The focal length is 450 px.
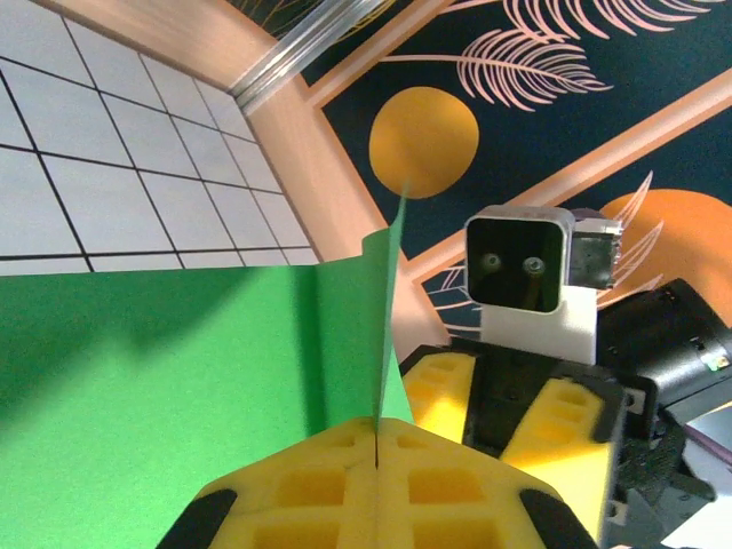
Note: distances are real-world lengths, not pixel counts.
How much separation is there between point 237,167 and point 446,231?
13.25 inches

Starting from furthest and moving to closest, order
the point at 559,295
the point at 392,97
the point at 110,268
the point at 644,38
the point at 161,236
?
the point at 392,97 → the point at 644,38 → the point at 161,236 → the point at 110,268 → the point at 559,295

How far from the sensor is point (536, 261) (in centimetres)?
18.7

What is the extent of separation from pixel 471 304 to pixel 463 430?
0.545 meters

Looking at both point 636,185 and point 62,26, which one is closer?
point 62,26

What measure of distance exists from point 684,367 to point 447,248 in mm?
515

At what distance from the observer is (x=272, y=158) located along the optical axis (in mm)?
804

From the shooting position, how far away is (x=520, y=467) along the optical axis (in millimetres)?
125

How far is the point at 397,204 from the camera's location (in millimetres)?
755

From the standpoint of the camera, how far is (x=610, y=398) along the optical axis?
152 millimetres

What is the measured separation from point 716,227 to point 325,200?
579 mm

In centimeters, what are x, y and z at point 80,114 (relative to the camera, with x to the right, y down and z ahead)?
(-27.8, -15.9, 44.0)

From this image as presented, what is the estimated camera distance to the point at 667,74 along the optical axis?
0.611 metres

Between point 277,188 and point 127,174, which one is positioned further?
point 277,188

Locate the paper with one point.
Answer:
(160,378)

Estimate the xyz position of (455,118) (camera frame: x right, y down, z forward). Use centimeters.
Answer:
(14.6, -25.2, 71.6)

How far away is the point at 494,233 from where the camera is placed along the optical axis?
0.635 ft

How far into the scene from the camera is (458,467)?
71 mm
